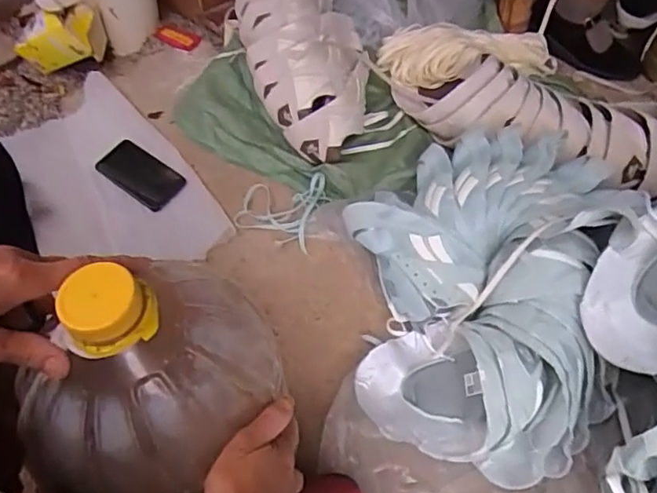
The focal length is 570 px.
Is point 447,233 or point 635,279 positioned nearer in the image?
point 635,279

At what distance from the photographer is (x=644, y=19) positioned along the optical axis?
104.9cm

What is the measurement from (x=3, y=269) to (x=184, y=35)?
0.83 meters

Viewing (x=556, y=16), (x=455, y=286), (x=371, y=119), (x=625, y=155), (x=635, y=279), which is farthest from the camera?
(x=556, y=16)

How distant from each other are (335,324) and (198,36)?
2.105ft

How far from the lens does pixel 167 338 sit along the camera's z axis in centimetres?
40.2

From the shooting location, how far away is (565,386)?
0.61 m

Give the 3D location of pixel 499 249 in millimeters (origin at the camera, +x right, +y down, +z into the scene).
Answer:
(210, 3, 689)

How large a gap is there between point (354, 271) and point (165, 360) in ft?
1.38

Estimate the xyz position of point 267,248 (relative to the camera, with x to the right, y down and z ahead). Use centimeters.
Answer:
(-9.1, 0.2, 84.7)

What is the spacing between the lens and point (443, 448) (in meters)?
0.66

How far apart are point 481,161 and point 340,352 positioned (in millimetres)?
317

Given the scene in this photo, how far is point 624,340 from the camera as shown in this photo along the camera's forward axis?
1.920 feet

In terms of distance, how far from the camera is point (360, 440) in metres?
0.69

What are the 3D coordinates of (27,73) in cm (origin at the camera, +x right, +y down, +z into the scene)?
(-56.3, -32.4, 106.4)

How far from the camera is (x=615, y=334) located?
1.946 ft

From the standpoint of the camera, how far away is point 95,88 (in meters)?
1.02

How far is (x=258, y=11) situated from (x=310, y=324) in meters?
0.52

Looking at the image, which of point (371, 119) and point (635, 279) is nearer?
point (635, 279)

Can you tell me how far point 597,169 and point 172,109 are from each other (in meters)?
0.70

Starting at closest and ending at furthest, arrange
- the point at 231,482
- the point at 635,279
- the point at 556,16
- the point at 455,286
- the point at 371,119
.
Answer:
1. the point at 231,482
2. the point at 635,279
3. the point at 455,286
4. the point at 371,119
5. the point at 556,16

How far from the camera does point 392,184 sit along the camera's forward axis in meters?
0.85

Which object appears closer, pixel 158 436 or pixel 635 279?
pixel 158 436
